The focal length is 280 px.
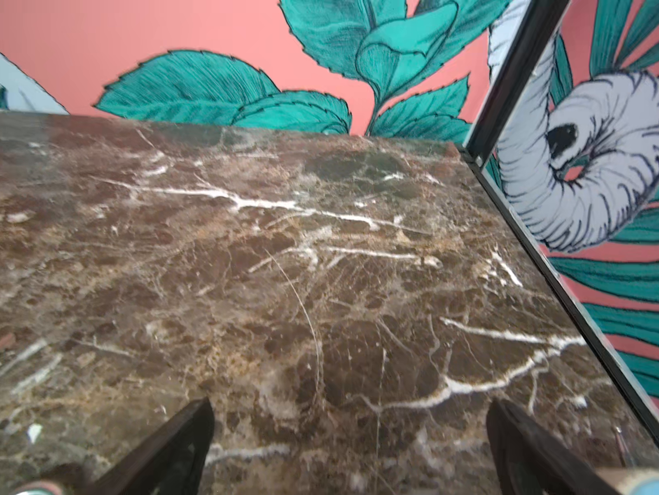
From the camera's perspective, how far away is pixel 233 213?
268mm

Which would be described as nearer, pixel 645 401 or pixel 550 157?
pixel 645 401

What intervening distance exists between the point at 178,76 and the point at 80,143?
13.5 centimetres

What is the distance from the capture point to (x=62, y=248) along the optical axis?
9.00 inches

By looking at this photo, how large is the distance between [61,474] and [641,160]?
17.96 inches

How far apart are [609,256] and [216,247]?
37.2 centimetres

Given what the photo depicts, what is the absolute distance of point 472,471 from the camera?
0.481 ft

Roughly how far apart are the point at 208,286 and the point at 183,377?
62mm

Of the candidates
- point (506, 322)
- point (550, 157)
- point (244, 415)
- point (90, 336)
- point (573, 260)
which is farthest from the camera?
point (550, 157)

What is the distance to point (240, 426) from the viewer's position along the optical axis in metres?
0.16

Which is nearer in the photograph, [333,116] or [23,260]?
[23,260]

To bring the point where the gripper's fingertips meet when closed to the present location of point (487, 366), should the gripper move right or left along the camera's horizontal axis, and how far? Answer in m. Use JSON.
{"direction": "right", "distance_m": 0.107}

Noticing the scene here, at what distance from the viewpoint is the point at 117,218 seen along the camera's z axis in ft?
0.83

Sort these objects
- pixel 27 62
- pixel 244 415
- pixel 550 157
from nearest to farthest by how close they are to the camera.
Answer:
pixel 244 415 → pixel 550 157 → pixel 27 62

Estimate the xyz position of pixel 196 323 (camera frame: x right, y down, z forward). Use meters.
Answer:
(-0.090, 0.049, 0.195)

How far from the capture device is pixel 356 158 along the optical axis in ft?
1.15

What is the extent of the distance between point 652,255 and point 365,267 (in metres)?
0.25

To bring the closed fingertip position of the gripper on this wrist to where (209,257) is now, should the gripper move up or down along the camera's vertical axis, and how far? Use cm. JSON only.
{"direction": "up", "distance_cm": 4.5}

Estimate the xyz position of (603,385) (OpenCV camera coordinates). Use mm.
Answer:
(198, 92, 182)

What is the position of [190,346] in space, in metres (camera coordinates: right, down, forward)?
(-0.089, 0.060, 0.184)

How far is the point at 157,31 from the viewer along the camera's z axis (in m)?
0.34

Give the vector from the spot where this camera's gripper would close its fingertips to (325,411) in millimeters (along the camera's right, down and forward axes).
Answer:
(-7, 38, 71)

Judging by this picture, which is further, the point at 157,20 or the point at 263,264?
the point at 157,20

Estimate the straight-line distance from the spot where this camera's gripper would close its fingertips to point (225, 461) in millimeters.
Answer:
95

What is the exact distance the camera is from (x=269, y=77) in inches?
14.88

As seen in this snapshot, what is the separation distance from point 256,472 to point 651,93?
15.97 inches

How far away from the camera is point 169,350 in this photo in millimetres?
182
